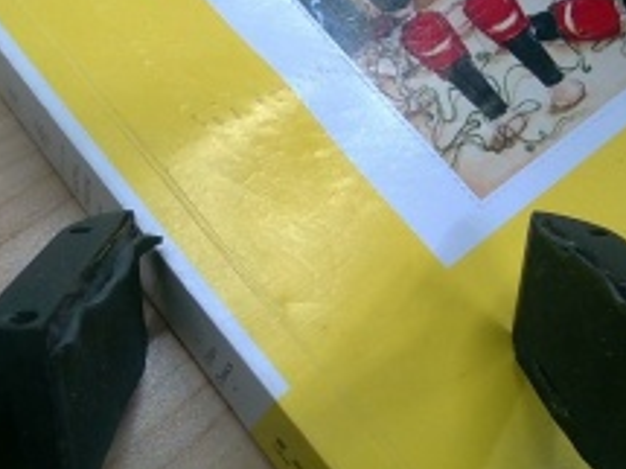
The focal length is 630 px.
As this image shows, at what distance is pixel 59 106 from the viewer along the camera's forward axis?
0.345 ft

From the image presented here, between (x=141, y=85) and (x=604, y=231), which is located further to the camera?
(x=141, y=85)

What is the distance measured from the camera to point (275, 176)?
3.97 inches

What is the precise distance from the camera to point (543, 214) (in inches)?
3.69

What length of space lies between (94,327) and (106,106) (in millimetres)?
51

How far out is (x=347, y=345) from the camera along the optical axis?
90 mm

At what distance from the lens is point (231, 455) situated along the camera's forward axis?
0.321 feet

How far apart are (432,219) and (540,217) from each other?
0.02 metres

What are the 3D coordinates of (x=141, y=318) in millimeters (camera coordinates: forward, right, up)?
(87, -24, -12)

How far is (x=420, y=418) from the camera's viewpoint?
3.48 inches

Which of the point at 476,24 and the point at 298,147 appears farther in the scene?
the point at 476,24

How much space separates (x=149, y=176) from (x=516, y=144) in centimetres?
6.6

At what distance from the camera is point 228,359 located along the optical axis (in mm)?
95

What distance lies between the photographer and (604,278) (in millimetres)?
77

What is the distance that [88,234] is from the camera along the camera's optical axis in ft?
0.26

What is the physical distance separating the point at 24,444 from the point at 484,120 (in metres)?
0.09

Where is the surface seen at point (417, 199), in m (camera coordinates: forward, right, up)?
(0.106, 0.017, 0.006)

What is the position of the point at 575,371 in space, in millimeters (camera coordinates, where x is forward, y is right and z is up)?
(83, 34, -18)

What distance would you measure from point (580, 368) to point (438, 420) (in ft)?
0.07

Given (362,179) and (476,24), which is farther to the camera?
(476,24)
